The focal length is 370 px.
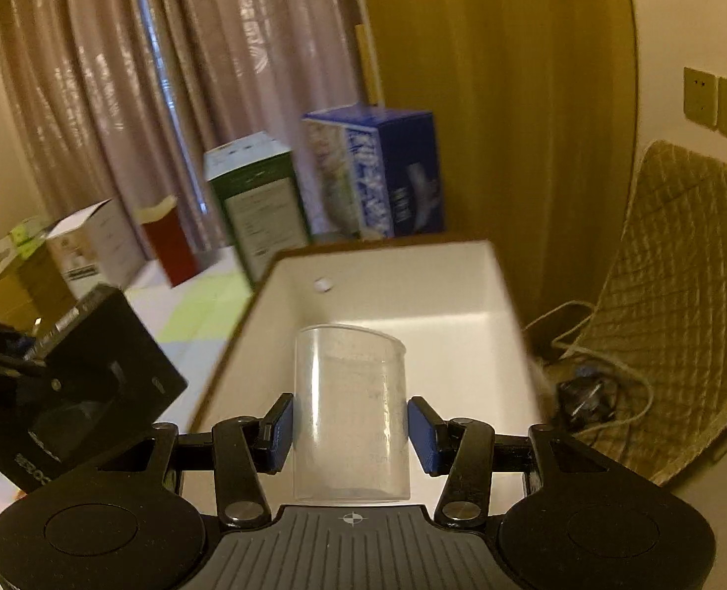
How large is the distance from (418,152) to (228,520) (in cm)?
47.1

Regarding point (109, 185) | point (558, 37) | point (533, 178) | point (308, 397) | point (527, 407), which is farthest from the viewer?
point (109, 185)

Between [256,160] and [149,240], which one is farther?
[149,240]

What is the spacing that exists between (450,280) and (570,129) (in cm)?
42.3

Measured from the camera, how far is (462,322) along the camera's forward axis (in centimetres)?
44.2

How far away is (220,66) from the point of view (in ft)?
3.810

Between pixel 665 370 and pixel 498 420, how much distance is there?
0.382m

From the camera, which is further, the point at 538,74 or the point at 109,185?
the point at 109,185

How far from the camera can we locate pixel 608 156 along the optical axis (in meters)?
0.576

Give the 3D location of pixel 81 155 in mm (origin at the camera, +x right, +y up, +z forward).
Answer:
(-1311, 684, 1284)

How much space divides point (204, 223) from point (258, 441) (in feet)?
5.306

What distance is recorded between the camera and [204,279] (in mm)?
648

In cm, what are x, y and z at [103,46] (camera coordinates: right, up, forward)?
(-108.1, 108.5, 101.3)

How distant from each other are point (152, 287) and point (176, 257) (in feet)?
0.348

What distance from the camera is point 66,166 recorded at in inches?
53.44

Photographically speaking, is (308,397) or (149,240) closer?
(308,397)

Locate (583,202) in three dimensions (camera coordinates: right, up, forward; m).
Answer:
(0.443, 0.191, 0.641)

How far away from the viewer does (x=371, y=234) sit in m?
0.566

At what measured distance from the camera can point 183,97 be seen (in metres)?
1.194

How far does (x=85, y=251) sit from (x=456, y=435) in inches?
30.64

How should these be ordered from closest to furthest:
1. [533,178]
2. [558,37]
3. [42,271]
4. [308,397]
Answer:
1. [308,397]
2. [558,37]
3. [533,178]
4. [42,271]

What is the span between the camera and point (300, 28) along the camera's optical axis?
1.110 metres

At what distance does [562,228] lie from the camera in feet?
2.221
